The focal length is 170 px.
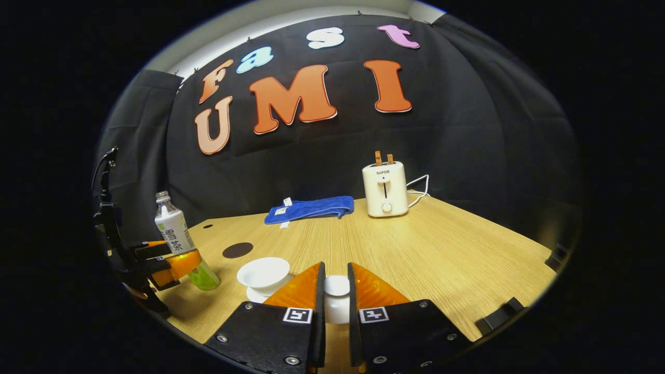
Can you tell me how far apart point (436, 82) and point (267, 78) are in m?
0.798

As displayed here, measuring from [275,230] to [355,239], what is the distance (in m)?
0.283

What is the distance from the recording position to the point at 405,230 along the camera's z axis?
36.3 cm

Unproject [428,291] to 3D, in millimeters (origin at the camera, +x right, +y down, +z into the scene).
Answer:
(127, 150, 158)

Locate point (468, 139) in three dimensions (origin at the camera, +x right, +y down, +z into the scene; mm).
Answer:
(605, -265, 530)

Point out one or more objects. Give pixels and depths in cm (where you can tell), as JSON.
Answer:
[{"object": "folded blue cloth", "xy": [311, 209], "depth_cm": 63.2}, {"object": "dark round coaster", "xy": [237, 250], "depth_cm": 38.4}, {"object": "bottle", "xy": [174, 234]}, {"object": "teacup", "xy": [263, 272], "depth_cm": 20.5}, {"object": "wooden table", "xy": [457, 259], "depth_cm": 19.7}, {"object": "white lid", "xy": [337, 285], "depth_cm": 10.6}]

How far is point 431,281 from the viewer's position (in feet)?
0.569

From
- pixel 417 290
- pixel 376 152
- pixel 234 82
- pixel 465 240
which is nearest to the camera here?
pixel 417 290

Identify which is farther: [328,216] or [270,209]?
[270,209]

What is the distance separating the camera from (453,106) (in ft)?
1.655

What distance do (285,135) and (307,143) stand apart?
0.373 ft

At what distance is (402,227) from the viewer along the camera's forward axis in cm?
38.7

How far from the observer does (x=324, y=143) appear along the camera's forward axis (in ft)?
2.230

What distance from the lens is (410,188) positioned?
2.267 feet

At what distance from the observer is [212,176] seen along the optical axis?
2.511 feet

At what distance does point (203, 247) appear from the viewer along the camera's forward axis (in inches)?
15.99

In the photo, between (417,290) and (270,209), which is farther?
(270,209)

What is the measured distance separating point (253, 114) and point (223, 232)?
621 millimetres
